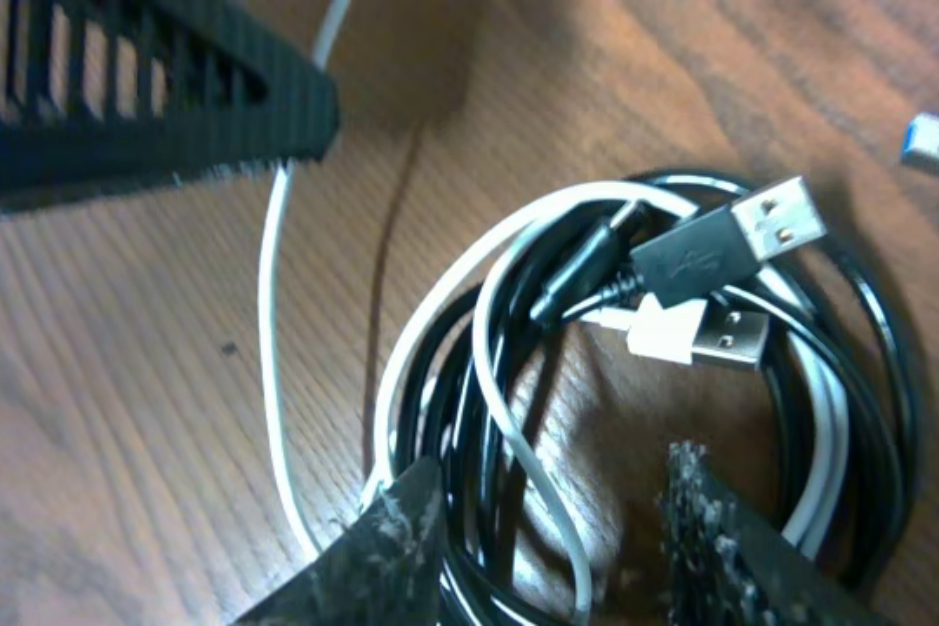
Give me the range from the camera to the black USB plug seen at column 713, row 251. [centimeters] The black USB plug seen at column 713, row 251 sits about 10.4 cm away.
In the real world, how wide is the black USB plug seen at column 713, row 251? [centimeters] Approximately 1.3 cm.
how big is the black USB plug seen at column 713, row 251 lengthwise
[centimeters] 3.3 cm or so.
